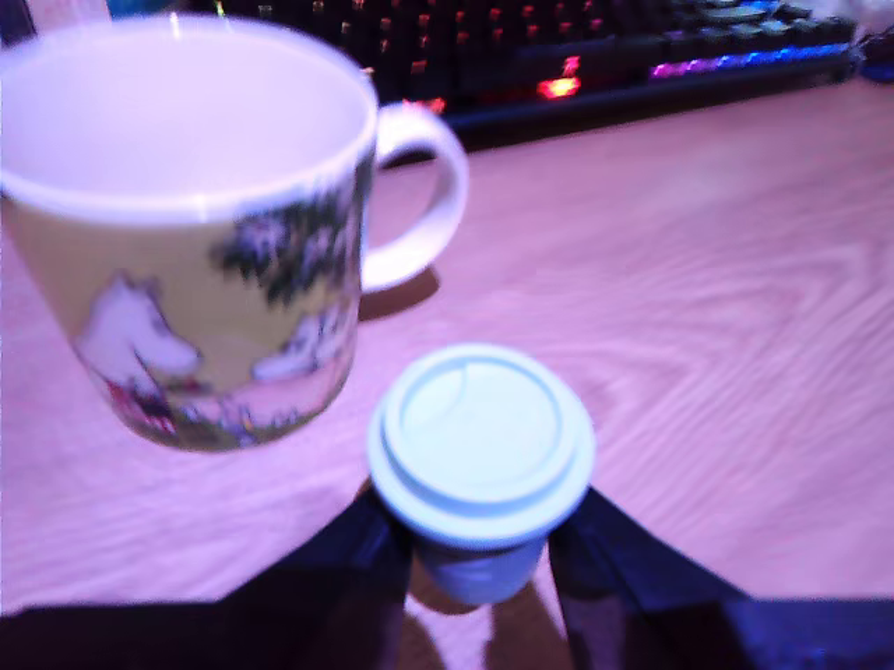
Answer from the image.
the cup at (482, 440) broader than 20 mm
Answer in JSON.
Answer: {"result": true}
